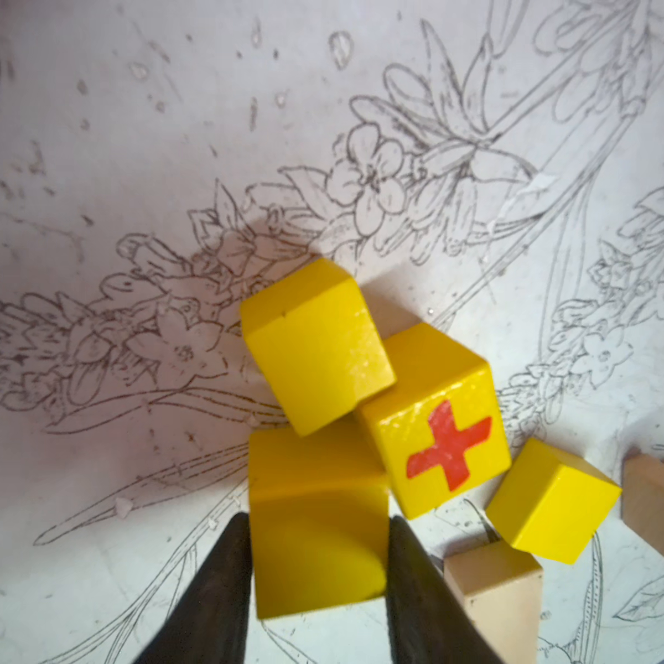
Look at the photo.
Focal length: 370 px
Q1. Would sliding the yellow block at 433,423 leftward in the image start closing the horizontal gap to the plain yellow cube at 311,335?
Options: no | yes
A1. yes

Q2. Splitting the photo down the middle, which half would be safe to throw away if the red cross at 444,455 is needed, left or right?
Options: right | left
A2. left

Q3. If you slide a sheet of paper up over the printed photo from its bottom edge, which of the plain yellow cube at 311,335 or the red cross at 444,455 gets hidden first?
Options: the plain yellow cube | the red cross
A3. the red cross

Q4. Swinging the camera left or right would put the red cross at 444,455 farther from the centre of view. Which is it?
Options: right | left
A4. left

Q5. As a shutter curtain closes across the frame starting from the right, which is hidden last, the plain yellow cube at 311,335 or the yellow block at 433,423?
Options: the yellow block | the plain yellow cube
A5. the plain yellow cube

